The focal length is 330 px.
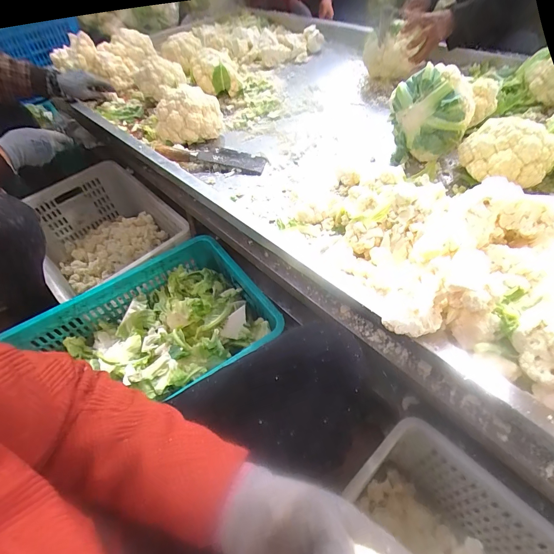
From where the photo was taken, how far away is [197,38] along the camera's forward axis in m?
1.175

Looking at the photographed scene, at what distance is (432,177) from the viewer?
768mm

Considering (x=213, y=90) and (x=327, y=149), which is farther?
(x=213, y=90)

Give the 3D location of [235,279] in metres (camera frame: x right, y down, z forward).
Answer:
(-0.099, 0.006, 0.786)

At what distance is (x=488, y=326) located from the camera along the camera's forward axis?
40.4 centimetres

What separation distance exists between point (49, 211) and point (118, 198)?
0.210 meters

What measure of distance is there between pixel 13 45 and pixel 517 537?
222.5cm

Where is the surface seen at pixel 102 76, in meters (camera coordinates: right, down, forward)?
(-0.630, -0.723, 1.193)

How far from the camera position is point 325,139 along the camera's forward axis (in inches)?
35.54

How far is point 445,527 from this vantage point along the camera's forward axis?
62.0cm

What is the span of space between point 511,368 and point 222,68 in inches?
41.92

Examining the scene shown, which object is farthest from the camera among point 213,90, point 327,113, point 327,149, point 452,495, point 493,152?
point 213,90

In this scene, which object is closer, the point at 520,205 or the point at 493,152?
the point at 520,205

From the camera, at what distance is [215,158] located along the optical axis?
33.33 inches

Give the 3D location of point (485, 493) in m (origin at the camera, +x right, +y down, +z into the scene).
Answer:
(0.313, 0.325, 0.496)

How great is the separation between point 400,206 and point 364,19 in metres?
1.942

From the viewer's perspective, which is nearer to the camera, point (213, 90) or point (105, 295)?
point (105, 295)

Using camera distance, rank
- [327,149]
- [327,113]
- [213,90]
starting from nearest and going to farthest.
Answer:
1. [327,149]
2. [327,113]
3. [213,90]

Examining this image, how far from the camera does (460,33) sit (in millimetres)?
1045

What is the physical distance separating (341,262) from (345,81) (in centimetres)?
84.0

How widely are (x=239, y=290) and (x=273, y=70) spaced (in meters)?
0.982

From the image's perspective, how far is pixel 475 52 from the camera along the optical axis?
3.488 ft

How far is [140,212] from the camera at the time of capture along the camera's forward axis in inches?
42.32
